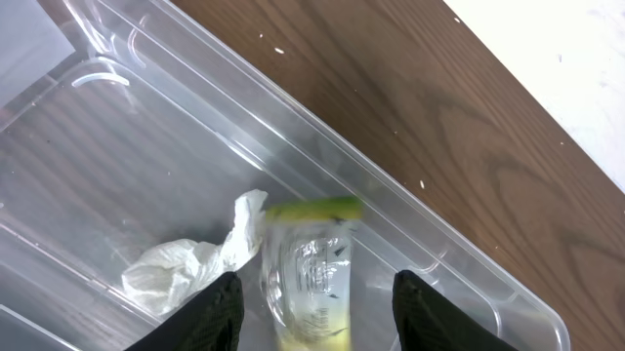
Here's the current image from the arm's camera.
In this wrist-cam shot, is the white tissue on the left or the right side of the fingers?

It's left for the white tissue.

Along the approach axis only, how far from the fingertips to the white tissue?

6.2 centimetres along the approach axis.

